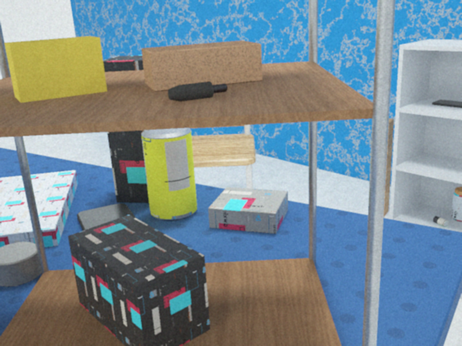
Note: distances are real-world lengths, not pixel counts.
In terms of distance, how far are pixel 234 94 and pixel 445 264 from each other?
0.340 meters

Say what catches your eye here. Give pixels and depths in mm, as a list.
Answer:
- block (55, 68): 343 mm

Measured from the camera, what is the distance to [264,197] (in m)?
0.659

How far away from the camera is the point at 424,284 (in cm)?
49.5

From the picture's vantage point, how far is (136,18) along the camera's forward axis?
429.9 centimetres

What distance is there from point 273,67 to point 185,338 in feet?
0.820

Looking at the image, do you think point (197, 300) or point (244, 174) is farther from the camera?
point (244, 174)

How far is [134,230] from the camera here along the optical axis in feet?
1.514

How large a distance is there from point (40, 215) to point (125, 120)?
43.4cm

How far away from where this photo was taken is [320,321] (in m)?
0.438

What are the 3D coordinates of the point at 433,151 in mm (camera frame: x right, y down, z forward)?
(809, -85, 1969)

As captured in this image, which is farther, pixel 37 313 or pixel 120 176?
pixel 120 176

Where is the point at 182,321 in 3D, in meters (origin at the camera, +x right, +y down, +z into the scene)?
(-0.041, 0.124, 0.410)

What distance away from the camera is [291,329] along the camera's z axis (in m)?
0.430

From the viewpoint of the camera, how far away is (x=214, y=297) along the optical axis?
48.2 cm

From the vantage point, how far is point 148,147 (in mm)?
640

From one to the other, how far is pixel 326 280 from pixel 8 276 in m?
0.337

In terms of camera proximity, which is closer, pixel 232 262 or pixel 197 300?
pixel 197 300
